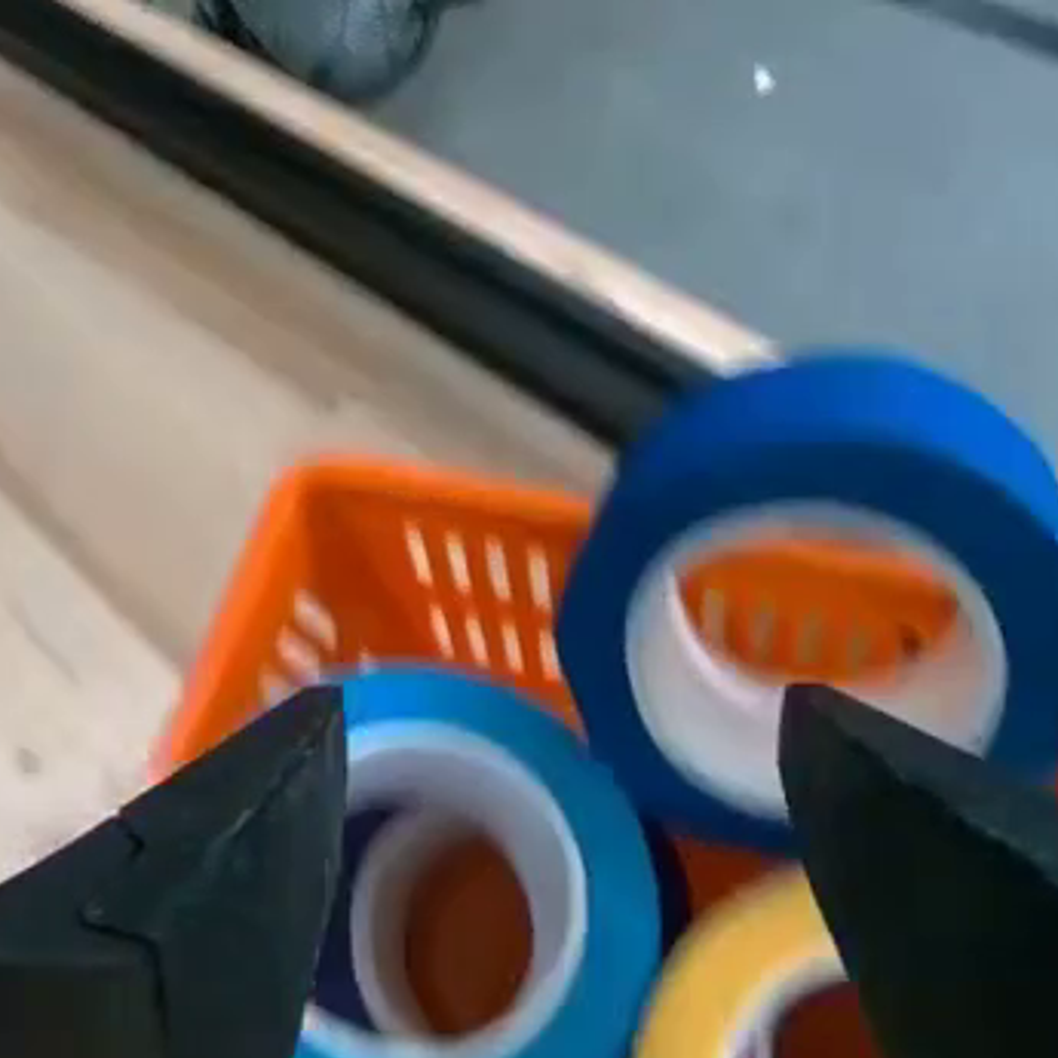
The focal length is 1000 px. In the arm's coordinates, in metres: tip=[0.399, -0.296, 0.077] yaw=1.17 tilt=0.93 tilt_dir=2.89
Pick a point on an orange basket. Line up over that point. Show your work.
Orange basket: at (406, 568)
Going straight down, the gripper lands at: (607, 795)
Offset right in the picture ~ -0.030 m
Offset up in the picture ~ 0.040 m
Picture right, in the arm's axes = (cos(yaw), sin(yaw)) = (cos(1.17), sin(1.17)) = (0.390, 0.921)
Picture up, in the arm's axes = (-sin(yaw), cos(yaw)) = (-0.921, 0.390)
Move = offset right * picture right + offset up * picture up = -0.030 * (0.390, 0.921) + 0.040 * (-0.921, 0.390) = (-0.049, -0.012) m
New position = tip + move = (0.399, -0.296) + (-0.049, -0.012) = (0.350, -0.308) m
Length of the move = sqrt((-0.049)**2 + (-0.012)**2) = 0.050 m
Lined up before moving (within 0.02 m)? 0.050 >= 0.02, so no
